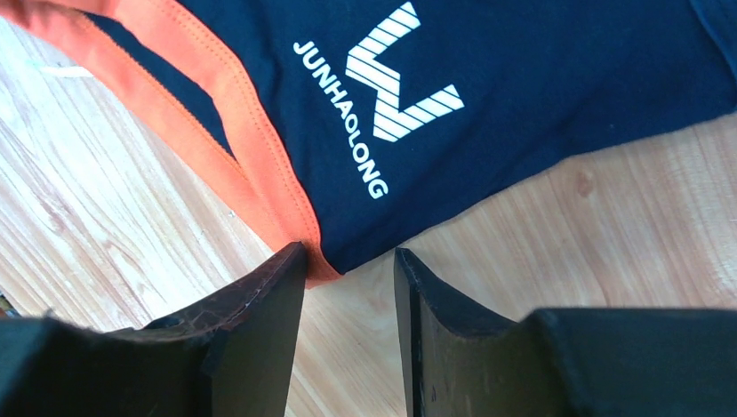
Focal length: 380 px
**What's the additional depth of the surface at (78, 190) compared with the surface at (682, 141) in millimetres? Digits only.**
38

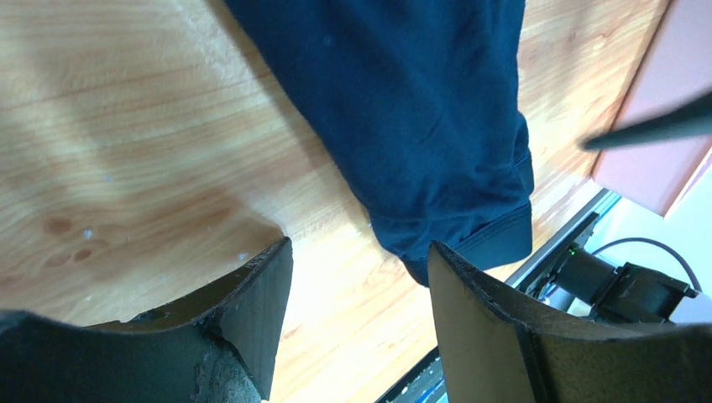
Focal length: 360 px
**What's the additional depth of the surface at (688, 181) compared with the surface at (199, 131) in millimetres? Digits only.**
237

